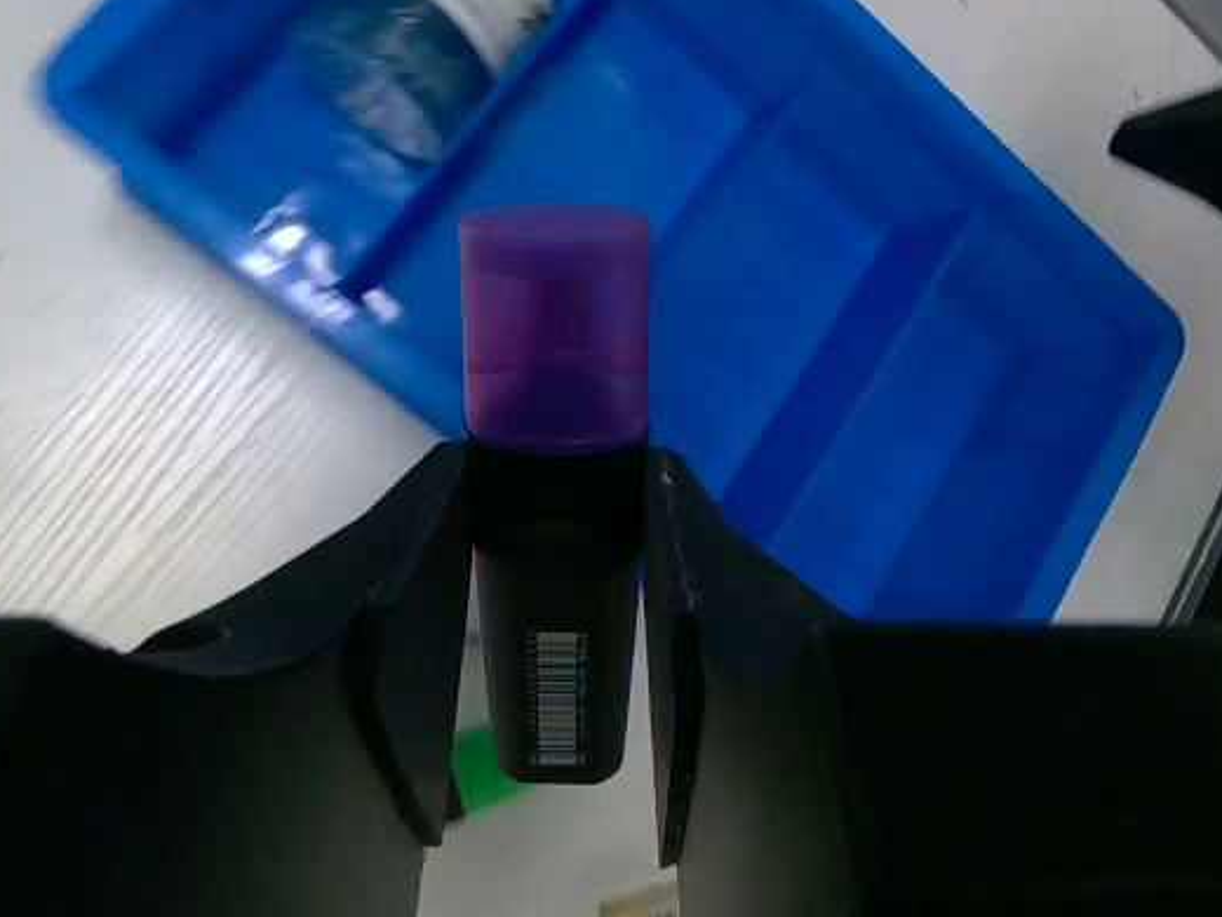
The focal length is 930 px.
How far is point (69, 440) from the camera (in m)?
0.303
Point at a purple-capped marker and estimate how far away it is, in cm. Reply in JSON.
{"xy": [555, 273], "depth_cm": 11.9}
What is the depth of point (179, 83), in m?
0.292
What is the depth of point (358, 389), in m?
0.333
